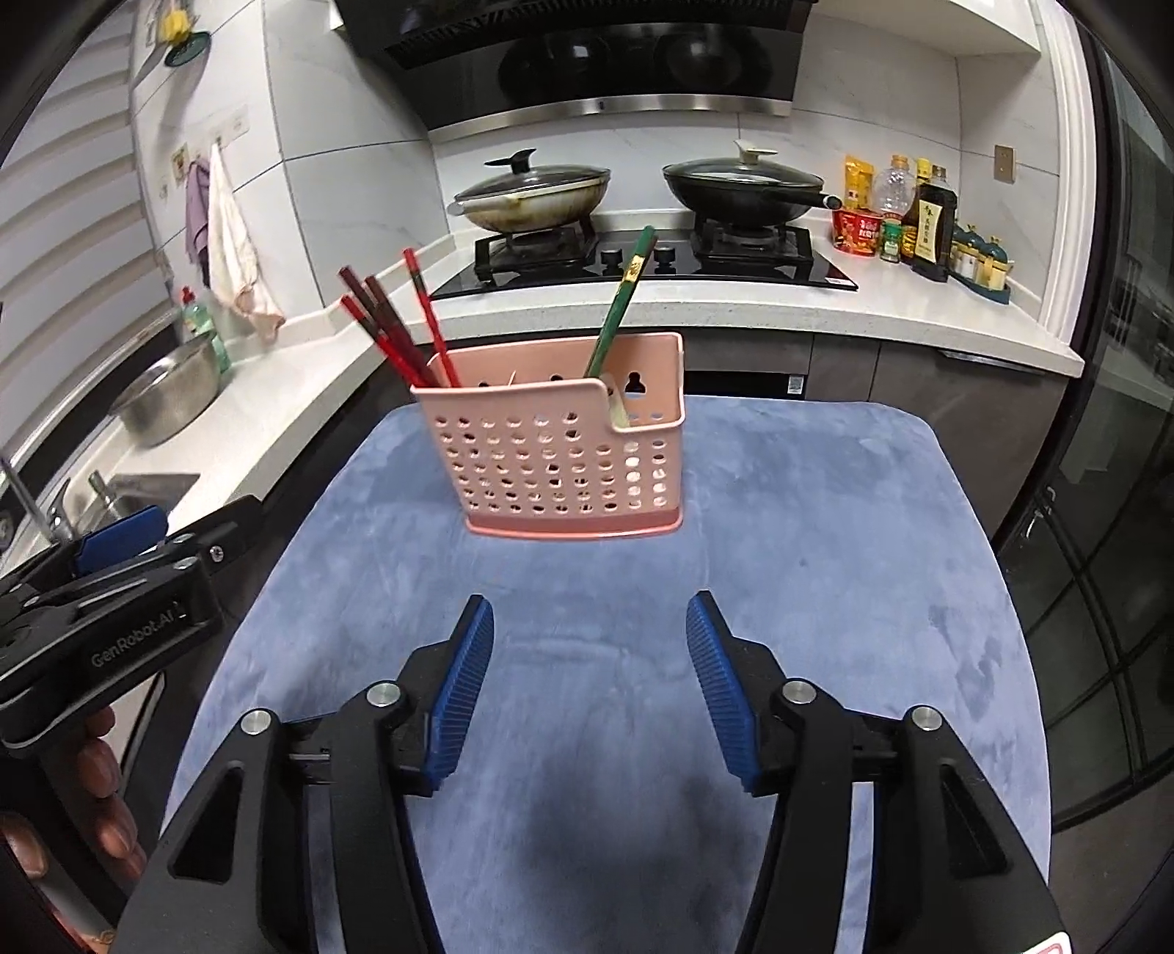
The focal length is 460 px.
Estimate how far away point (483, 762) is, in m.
0.245
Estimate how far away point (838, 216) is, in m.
0.781
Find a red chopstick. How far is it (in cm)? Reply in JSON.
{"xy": [385, 346], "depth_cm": 27.2}
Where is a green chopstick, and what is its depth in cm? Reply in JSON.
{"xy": [646, 240], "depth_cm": 24.9}
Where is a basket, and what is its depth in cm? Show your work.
Location: (536, 459)
Edges: (436, 446), (681, 432)
Span in the image = √((681 - 436)² + (446 - 432)²) = 245 px
Physical span ≈ 17.8 cm
Distance from the camera = focal length × physical span / span in the image = 460 × 17.8 / 245 = 33.4 cm
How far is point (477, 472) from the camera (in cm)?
33.7
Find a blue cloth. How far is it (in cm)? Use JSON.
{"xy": [588, 823], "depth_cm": 21.3}
